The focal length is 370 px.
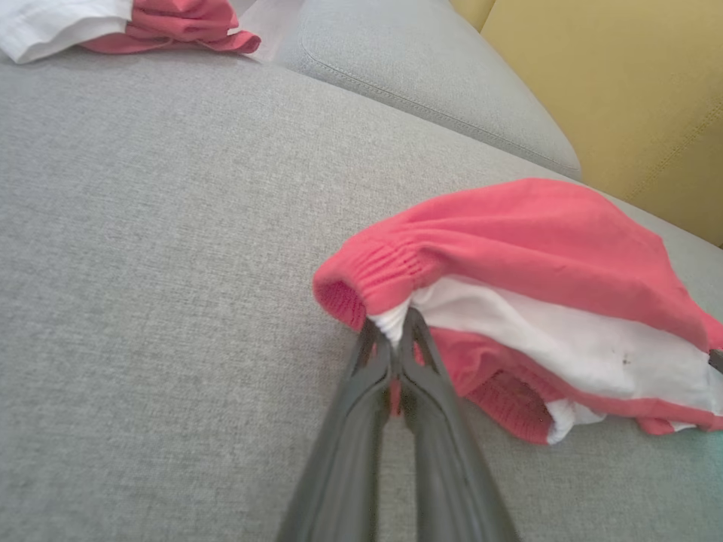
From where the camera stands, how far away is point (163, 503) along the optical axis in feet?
0.352

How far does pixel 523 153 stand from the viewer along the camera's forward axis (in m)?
0.602

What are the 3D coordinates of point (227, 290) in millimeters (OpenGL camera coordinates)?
(-55, -8, -156)

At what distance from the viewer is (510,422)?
15.0cm

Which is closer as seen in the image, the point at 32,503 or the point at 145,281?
the point at 32,503

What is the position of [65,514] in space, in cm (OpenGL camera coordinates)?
(-8.1, -6.7, -9.9)

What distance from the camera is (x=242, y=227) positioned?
0.591ft

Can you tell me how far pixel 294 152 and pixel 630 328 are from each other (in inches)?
8.20

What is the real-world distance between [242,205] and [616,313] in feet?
0.594

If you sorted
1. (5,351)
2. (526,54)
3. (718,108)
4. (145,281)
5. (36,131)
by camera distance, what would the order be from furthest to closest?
1. (526,54)
2. (718,108)
3. (36,131)
4. (145,281)
5. (5,351)

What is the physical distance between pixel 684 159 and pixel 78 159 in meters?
0.766

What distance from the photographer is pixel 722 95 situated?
49.6cm

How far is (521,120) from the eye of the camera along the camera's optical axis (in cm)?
61.6

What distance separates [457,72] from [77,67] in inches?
21.84

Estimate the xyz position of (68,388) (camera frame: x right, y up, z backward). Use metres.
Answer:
(-0.091, -0.037, -0.118)

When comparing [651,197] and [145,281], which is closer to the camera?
[145,281]

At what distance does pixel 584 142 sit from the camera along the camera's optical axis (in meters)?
0.713

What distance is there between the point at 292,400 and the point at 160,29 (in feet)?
0.930

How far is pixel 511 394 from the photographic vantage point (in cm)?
15.0

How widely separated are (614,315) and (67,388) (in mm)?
204

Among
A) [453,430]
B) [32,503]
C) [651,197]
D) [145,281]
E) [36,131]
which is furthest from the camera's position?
[651,197]

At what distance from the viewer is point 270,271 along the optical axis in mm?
169

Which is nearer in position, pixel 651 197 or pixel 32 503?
pixel 32 503
